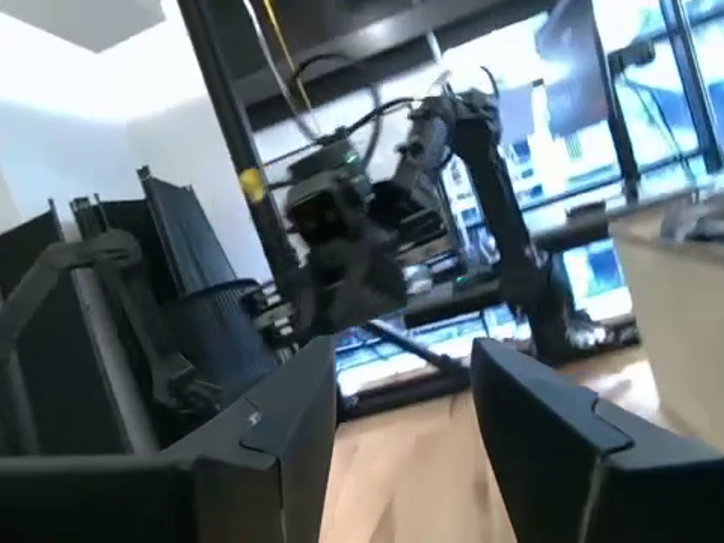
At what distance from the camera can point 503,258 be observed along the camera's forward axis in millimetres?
707

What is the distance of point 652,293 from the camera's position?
1.569 ft

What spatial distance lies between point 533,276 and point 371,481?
0.36 m

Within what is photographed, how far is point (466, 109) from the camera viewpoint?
64.8cm

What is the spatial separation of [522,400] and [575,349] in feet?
2.39

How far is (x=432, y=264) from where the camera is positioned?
1.257ft

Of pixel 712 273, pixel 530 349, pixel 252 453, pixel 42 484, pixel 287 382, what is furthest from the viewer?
pixel 530 349

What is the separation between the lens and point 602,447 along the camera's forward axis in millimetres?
60

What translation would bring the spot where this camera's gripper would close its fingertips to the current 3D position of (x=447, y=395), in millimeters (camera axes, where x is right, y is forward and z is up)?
(128, 687, -184)

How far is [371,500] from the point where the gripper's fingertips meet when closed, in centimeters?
52.4

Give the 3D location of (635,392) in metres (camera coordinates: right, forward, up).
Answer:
(0.337, 0.596, -0.150)

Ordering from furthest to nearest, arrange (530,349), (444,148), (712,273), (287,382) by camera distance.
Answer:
(530,349)
(444,148)
(712,273)
(287,382)

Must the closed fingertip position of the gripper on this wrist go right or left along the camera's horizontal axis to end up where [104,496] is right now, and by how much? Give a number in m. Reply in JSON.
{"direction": "left", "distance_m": 0.030}

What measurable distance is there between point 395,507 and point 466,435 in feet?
0.51

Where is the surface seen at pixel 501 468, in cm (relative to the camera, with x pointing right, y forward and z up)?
(2.6, 8.9, -3.6)

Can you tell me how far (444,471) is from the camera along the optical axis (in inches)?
22.60

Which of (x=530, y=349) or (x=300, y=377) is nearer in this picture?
(x=300, y=377)

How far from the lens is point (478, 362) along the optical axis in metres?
0.10

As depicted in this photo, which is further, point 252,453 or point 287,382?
point 287,382

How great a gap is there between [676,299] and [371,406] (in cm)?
51.9

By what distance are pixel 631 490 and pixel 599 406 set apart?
2.0 centimetres

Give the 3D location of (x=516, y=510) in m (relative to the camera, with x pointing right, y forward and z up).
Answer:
(0.027, 0.083, -0.041)

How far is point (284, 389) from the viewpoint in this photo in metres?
0.08

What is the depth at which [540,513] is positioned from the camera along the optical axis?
0.07 m

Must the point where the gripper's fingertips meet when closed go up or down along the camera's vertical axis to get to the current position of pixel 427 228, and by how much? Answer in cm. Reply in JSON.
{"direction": "up", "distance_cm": 5.2}

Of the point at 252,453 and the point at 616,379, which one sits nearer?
the point at 252,453

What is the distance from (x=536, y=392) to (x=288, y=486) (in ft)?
0.13
